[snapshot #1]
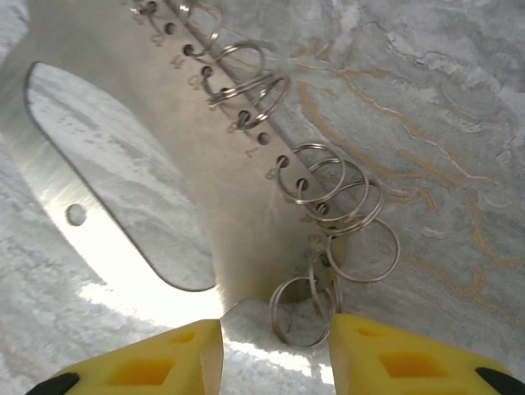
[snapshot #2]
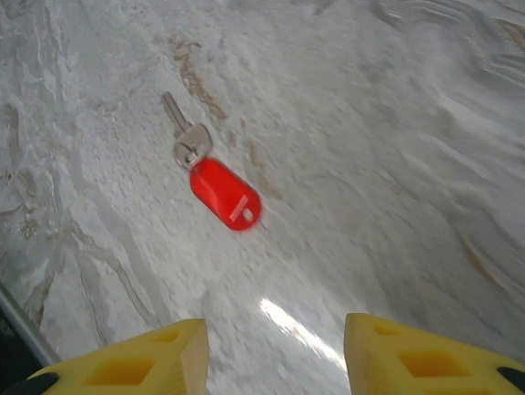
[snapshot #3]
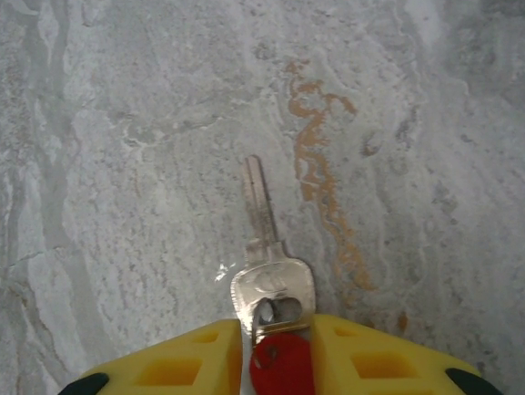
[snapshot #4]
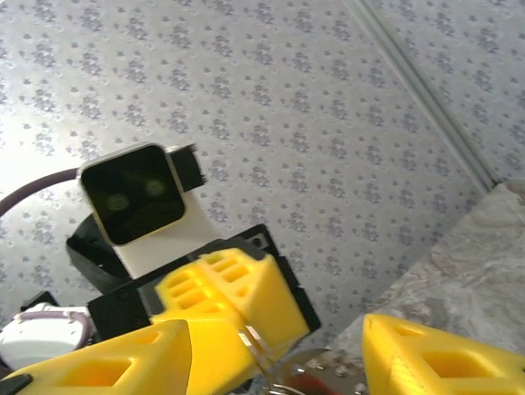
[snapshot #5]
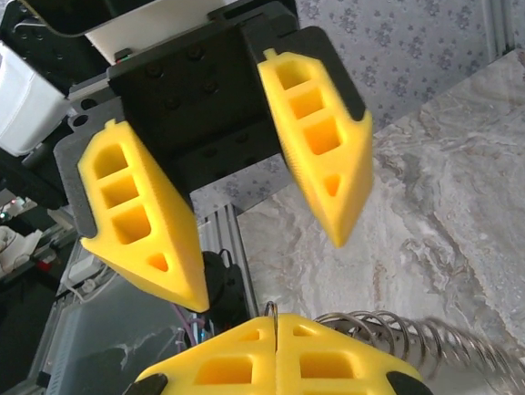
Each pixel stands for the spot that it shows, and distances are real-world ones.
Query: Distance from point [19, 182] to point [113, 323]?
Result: about 19.6 inches
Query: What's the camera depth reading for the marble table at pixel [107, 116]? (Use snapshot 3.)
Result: about 5.6 inches
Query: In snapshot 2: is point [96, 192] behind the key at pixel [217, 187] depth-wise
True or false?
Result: true
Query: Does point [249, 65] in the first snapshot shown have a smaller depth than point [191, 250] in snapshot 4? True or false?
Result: true
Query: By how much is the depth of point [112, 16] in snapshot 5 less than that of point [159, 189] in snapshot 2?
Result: 3.6 inches
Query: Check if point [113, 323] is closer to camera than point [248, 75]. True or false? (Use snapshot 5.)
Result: false
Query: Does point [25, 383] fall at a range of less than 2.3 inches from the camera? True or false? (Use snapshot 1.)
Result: false
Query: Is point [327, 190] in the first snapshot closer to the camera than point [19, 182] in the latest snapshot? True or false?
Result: true
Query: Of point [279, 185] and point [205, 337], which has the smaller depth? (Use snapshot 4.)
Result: point [205, 337]
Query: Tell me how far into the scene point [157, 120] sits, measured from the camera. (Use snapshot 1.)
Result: about 5.0 inches
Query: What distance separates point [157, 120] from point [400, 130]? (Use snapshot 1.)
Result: about 3.3 inches
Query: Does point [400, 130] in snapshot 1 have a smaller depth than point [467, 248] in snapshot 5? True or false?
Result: true
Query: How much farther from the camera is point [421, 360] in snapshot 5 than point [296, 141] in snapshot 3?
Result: 12.7 inches
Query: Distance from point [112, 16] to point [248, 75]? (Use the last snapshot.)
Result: about 2.1 inches
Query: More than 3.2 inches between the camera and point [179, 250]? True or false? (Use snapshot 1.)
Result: true
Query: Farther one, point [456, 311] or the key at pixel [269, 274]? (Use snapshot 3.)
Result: the key at pixel [269, 274]
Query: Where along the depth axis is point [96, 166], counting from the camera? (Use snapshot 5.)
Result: about 4.6 inches
